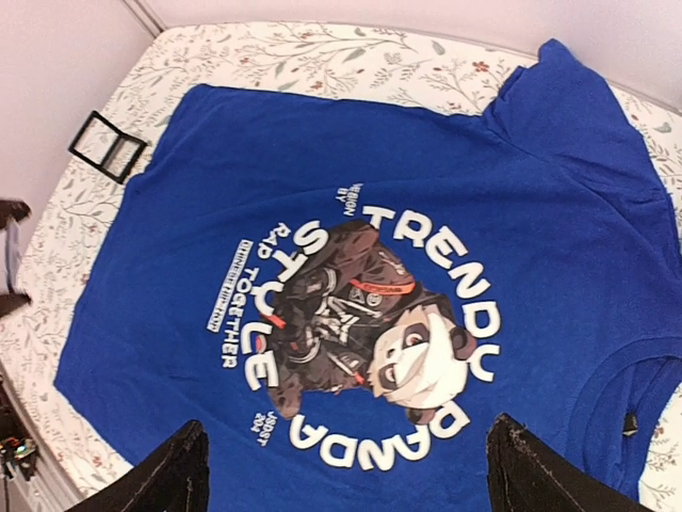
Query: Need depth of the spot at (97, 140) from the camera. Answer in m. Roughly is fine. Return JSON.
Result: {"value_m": 0.50}
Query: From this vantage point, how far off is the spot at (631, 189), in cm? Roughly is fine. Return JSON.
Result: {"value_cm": 25}
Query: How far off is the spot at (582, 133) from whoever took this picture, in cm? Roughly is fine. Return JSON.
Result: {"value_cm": 28}
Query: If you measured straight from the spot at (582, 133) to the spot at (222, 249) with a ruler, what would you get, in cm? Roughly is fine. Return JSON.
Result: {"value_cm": 37}
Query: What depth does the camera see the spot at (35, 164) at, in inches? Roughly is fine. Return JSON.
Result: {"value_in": 19}
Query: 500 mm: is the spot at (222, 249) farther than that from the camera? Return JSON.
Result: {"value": false}
